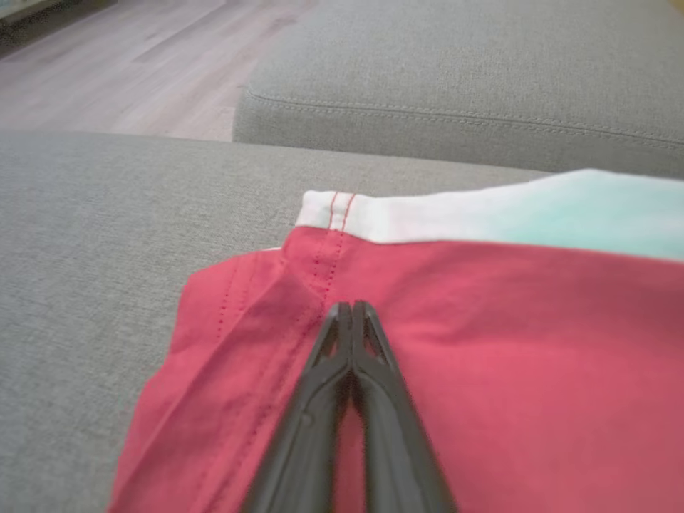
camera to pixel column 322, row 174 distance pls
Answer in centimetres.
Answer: It's 20.0 centimetres away.
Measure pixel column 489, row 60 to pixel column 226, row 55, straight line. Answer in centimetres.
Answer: Looks like 132.8 centimetres.
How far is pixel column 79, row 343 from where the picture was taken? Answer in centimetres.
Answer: It's about 12.1 centimetres away.
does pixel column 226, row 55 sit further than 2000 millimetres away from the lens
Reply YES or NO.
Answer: NO
